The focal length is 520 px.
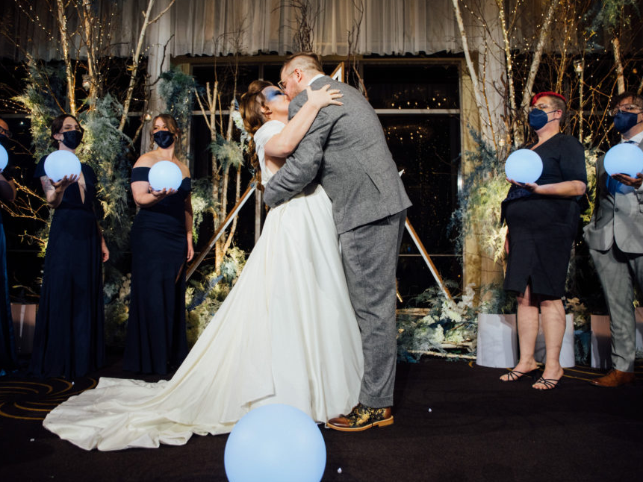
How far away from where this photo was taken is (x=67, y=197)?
11.2 ft

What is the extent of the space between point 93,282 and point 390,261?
219 centimetres

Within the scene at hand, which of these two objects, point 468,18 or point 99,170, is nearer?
point 99,170

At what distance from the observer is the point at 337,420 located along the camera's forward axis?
214cm

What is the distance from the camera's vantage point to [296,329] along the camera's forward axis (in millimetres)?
2120

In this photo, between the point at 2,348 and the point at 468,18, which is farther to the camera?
the point at 468,18

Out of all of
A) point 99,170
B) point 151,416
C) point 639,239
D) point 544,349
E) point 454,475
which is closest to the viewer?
point 454,475

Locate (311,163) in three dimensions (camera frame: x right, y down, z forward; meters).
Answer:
(-0.04, -0.32, 2.14)

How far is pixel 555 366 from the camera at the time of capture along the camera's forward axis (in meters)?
3.00

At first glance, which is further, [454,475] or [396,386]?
[396,386]

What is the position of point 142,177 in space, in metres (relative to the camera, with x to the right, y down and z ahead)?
(-1.16, -0.41, 3.40)

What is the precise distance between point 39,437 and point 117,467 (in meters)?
0.53

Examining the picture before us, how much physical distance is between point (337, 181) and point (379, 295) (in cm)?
51

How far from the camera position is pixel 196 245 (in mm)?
6328

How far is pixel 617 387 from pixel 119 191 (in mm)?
4305

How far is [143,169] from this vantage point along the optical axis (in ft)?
11.2

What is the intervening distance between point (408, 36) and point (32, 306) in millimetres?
4726

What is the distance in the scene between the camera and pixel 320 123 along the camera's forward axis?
216 centimetres

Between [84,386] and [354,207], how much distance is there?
6.40 feet

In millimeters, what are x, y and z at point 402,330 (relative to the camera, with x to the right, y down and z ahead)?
(653, 722, 4231)

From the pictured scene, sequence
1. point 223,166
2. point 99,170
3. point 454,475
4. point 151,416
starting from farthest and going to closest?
point 223,166 > point 99,170 > point 151,416 > point 454,475

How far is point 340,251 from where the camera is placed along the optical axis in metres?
2.27

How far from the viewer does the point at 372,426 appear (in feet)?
7.09
